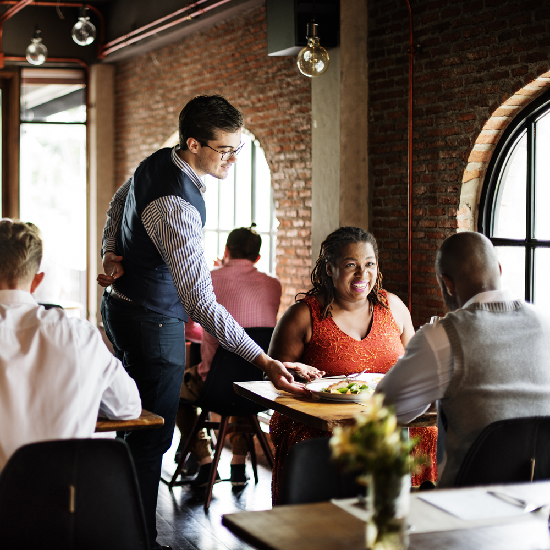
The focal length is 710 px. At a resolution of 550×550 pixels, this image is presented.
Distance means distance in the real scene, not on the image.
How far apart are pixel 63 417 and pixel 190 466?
2837mm

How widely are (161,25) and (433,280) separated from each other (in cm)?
428

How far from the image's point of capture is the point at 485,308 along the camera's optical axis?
6.29ft

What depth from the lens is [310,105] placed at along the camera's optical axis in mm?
5484

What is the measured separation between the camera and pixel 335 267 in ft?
10.4

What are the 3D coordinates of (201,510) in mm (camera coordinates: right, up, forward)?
(-409, -1299, 3900)

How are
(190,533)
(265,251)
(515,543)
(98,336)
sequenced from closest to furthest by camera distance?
(515,543), (98,336), (190,533), (265,251)

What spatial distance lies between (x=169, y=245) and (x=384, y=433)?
5.36 ft

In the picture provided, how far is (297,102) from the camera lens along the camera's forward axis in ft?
18.5

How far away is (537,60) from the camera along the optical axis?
374 cm

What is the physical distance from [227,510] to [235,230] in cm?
166

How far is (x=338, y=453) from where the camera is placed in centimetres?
107

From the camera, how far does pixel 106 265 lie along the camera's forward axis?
2.86 metres

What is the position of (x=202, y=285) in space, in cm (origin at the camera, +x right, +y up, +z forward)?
(-26, -4, 256)

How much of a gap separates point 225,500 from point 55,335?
2.48 metres

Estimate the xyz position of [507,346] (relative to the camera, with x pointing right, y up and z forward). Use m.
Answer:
(0.62, -0.19, 1.87)

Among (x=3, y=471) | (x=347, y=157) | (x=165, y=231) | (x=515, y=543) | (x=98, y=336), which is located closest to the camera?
(x=515, y=543)

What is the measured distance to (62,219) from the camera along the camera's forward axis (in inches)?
351

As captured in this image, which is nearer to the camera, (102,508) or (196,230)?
(102,508)

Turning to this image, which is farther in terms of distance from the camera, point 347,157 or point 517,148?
point 347,157

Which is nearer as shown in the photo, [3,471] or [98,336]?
[3,471]

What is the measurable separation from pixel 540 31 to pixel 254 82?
2.94m

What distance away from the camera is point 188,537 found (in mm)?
3523
